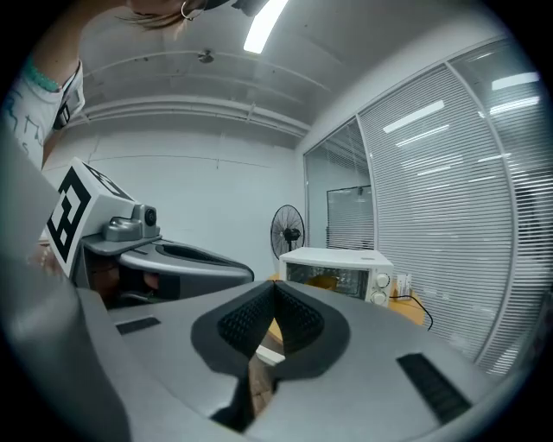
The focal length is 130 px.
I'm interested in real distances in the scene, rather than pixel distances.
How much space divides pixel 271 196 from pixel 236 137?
117.4cm

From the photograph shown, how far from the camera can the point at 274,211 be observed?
6.856 ft

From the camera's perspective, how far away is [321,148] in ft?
5.586

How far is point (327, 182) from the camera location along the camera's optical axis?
5.396 feet

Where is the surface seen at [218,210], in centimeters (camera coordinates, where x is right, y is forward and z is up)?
(-84.8, 175.8, 9.9)

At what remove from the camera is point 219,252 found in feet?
5.622

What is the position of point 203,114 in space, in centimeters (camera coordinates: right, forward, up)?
(-107.1, 143.6, 148.5)

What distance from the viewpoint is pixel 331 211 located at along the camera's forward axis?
1.579m

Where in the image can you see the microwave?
[337, 268]

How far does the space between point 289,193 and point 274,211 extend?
0.442 metres

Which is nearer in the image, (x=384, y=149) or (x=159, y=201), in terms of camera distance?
(x=384, y=149)

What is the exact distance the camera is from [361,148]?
1133mm

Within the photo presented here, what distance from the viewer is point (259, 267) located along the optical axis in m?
1.918

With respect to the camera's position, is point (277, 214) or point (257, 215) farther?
point (257, 215)

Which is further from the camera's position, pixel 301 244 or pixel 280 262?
pixel 301 244

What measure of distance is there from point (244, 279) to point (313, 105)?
2.651 metres

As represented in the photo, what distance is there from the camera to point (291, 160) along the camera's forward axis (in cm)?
231.9

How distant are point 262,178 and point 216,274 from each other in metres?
2.101
